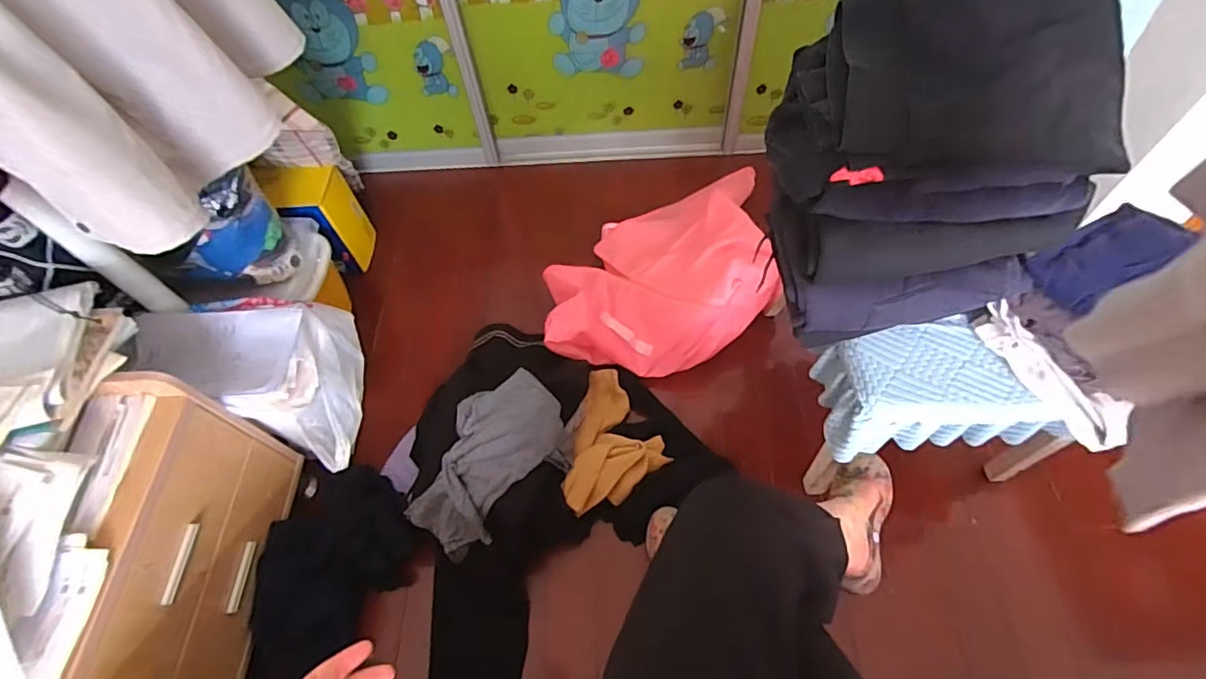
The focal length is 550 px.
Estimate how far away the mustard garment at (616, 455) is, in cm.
115.7
